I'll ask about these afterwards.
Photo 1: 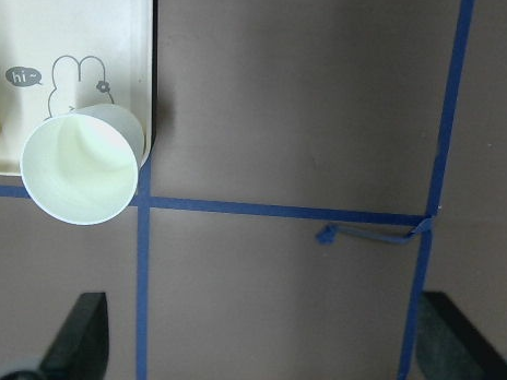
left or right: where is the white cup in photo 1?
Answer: left
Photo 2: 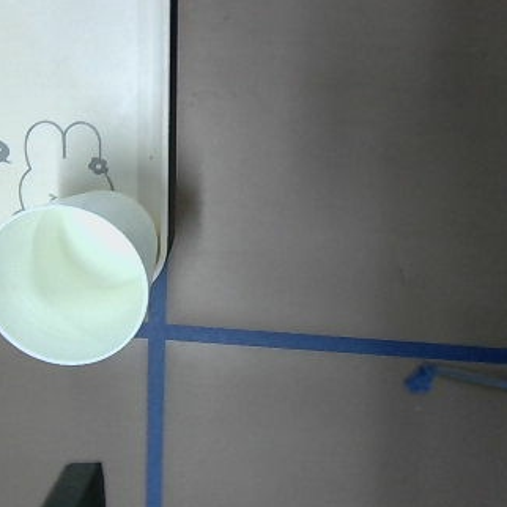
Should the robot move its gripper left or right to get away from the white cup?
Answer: right
